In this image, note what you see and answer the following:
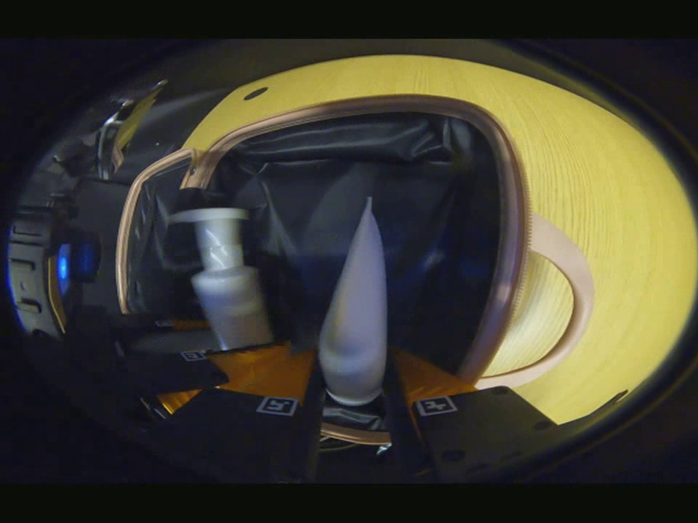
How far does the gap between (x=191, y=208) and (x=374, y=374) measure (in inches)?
7.38

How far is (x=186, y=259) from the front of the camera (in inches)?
6.28

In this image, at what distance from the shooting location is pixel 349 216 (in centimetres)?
16.0

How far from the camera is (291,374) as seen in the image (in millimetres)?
98

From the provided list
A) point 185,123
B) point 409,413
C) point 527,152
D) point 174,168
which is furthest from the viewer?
point 185,123

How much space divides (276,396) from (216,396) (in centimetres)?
2.5

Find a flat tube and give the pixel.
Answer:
(356, 319)

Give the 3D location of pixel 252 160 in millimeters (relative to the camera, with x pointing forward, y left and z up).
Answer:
(165, 81, 97)

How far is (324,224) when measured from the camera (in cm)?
16.6

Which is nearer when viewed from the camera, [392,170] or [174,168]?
[392,170]

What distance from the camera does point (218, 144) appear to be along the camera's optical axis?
5.86 inches

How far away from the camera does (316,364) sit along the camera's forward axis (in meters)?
0.11

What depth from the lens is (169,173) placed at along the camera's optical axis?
0.19 metres

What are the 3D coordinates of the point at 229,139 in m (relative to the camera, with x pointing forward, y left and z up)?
(0.148, 0.099, 0.117)

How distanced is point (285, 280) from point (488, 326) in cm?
14.5

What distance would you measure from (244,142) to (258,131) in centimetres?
1.6

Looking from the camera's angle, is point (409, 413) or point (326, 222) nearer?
point (409, 413)

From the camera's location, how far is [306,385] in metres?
0.09
